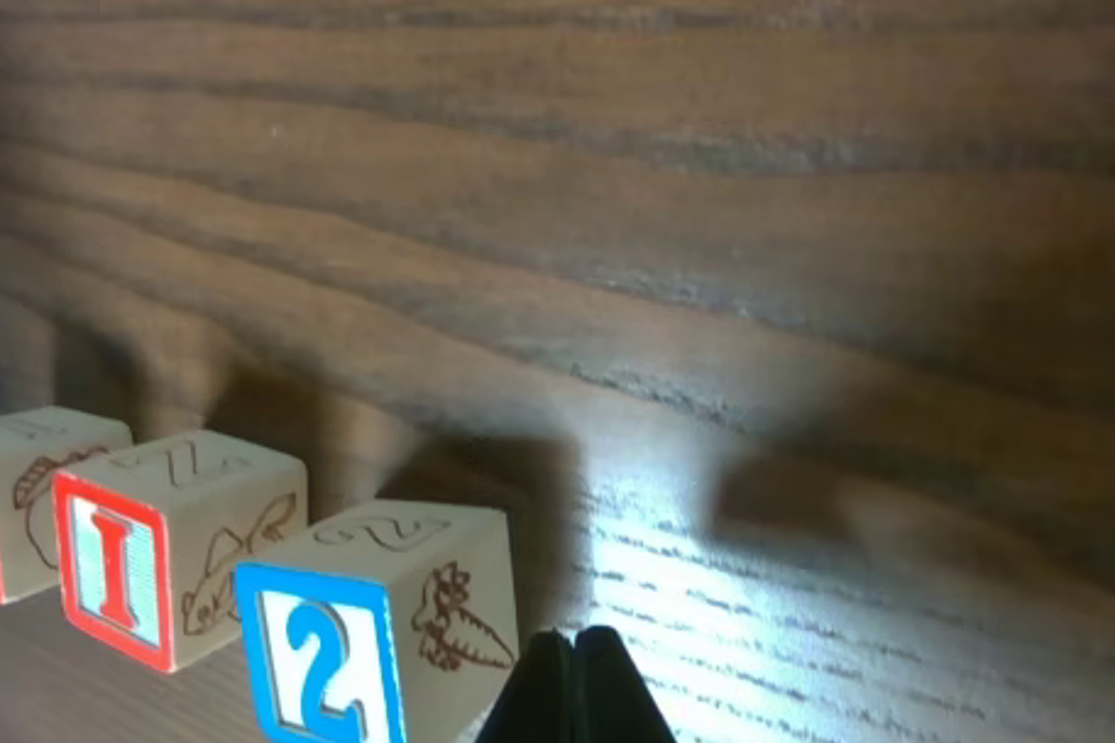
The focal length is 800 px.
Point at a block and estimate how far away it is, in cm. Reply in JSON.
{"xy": [377, 602], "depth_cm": 10.2}
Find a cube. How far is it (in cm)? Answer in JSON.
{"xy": [182, 504], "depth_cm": 12.4}
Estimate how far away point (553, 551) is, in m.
0.125
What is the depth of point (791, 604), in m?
0.108
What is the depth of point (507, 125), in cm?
11.4
